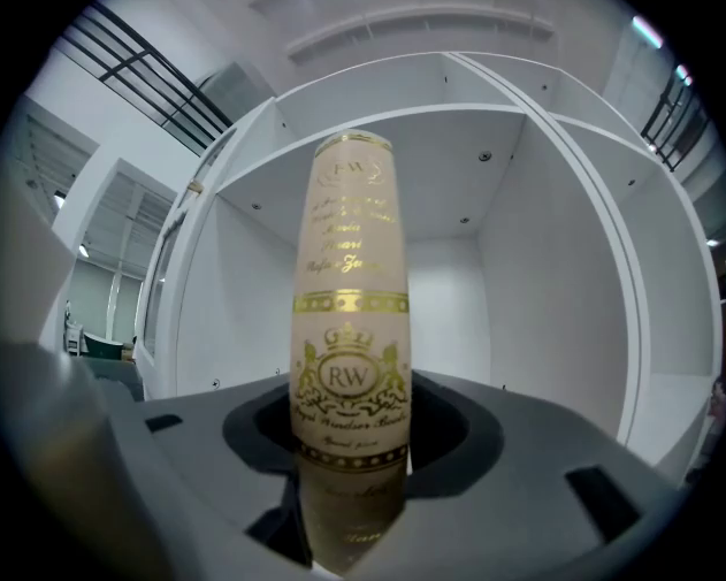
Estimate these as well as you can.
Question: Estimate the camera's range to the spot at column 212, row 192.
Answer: 18.2 cm, roughly.

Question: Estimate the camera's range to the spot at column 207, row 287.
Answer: 18.6 cm, roughly.

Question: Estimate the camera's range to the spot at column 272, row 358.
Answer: 28.8 cm, roughly.

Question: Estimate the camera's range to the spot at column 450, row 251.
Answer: 30.7 cm, roughly.

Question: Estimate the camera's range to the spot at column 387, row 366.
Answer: 5.5 cm, roughly.

